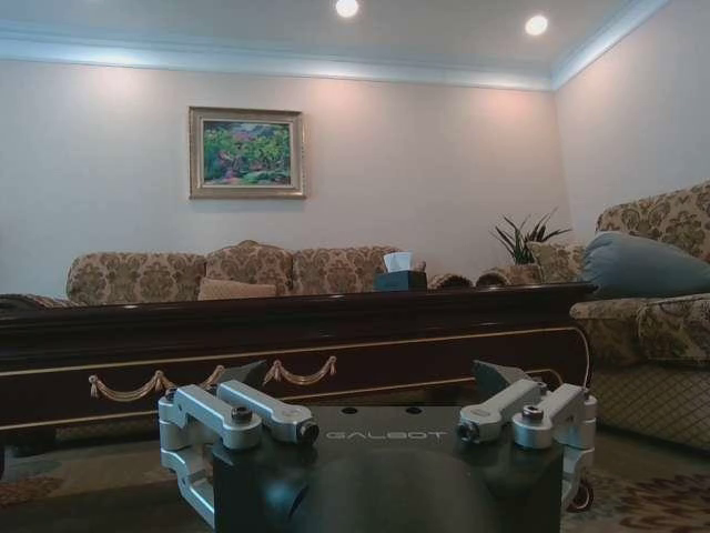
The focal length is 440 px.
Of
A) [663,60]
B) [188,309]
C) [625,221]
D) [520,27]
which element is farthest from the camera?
[520,27]

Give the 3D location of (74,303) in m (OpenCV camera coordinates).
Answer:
(-1.503, 0.183, 2.357)

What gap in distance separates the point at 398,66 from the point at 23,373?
11.191 ft

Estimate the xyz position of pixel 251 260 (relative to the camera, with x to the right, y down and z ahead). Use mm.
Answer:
(-619, -62, 2736)

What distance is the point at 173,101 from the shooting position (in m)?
3.04

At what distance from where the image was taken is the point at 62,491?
132.9 centimetres

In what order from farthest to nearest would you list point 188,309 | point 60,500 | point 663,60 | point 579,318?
1. point 663,60
2. point 579,318
3. point 60,500
4. point 188,309

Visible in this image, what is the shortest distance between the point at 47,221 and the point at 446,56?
10.384ft

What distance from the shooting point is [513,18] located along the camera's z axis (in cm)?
312.5

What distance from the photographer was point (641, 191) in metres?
2.94

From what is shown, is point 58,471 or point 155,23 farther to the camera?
point 155,23

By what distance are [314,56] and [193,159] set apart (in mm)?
1230

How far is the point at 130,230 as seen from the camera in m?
2.85

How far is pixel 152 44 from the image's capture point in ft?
10.00

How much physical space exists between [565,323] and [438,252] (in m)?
2.32

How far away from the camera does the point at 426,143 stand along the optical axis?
3431 mm

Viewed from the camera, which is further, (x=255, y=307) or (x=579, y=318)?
(x=579, y=318)

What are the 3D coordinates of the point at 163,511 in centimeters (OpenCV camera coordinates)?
(-48.6, 63.0, 112.5)

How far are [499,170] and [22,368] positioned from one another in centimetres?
346.6

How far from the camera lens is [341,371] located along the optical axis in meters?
0.88

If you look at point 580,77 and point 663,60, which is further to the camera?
point 580,77

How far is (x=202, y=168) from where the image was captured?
9.903 ft

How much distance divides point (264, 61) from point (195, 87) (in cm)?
54.4
